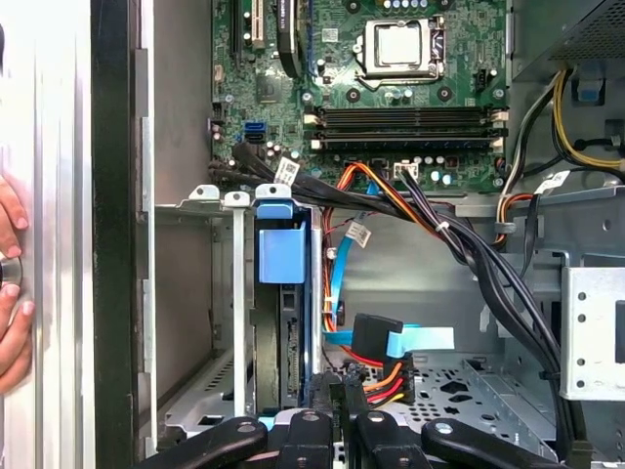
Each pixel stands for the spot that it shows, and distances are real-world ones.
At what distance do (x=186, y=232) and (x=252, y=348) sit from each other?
11.9 cm

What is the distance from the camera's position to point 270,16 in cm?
32.4

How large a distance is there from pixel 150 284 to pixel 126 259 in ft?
0.053

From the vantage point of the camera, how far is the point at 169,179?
244mm

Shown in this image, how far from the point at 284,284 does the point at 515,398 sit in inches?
7.62

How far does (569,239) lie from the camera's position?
0.746 feet

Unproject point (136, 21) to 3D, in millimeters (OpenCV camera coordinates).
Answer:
(-81, -100, 176)

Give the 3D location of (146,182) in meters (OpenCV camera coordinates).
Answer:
(-0.078, -0.027, 0.180)

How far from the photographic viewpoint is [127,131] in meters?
0.173

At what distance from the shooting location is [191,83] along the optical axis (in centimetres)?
28.3

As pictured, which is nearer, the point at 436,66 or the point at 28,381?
the point at 436,66

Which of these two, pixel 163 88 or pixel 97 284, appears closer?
pixel 97 284

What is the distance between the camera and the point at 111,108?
0.174 metres

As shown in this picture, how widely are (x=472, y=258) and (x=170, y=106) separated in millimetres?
221

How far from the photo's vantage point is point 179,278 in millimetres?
266

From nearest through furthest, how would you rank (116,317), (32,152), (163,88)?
(116,317) → (163,88) → (32,152)

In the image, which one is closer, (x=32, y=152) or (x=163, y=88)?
(x=163, y=88)

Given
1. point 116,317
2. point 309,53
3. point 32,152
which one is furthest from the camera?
point 32,152

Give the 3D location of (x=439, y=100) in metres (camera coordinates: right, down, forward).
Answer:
(0.105, -0.114, 0.316)

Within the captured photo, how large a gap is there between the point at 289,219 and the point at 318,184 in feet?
0.241

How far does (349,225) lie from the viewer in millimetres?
308

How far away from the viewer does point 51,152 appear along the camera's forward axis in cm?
36.0

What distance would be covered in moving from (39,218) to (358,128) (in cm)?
30.9
